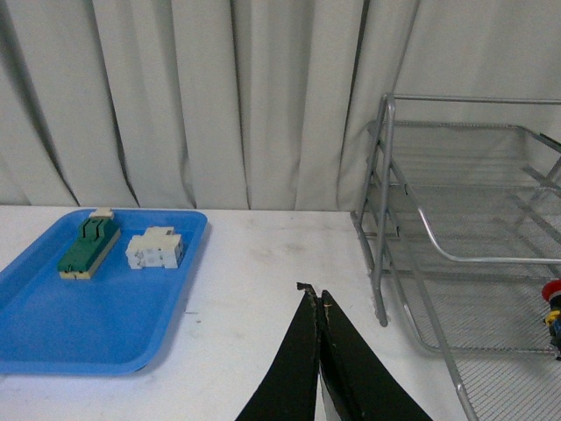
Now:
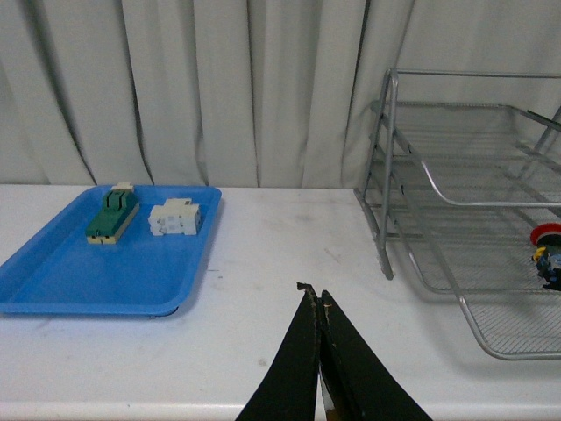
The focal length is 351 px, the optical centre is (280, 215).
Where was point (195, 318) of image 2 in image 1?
[166, 375]
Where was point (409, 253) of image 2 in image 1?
[403, 302]
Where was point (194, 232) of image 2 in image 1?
[174, 266]
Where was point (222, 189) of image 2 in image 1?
[208, 214]
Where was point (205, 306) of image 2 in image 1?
[179, 359]
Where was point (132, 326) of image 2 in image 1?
[96, 385]
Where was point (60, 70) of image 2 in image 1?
[33, 89]
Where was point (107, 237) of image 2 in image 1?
[81, 272]
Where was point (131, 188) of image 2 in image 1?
[111, 214]
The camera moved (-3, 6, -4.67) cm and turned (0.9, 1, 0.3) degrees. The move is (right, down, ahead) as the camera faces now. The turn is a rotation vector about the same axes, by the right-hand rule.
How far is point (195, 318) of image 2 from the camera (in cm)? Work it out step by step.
In image 1: (166, 375)
Lens distortion: small
Corrected for the turn = (166, 375) rotated by (-0.9, -1, -0.3) degrees = (159, 383)
Disparity in y = 383 - 318 = 65 px
Pixels from centre = 383 - 215 = 168 px
Depth = (focal length · move down - pixels from centre · move ahead) / disparity = (351 · 6 - 168 · (-4.67)) / 65 = (2106 - (-784.56)) / 65 = 2890.56 / 65 = 44.5 cm
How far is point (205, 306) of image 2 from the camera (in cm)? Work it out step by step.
In image 1: (179, 359)
Lens distortion: small
Corrected for the turn = (179, 359) rotated by (-0.9, -1, -0.3) degrees = (172, 367)
Disparity in y = 367 - 306 = 61 px
Pixels from centre = 367 - 215 = 152 px
Depth = (focal length · move down - pixels from centre · move ahead) / disparity = (351 · 6 - 152 · (-4.67)) / 61 = (2106 - (-709.84)) / 61 = 2815.84 / 61 = 46.2 cm
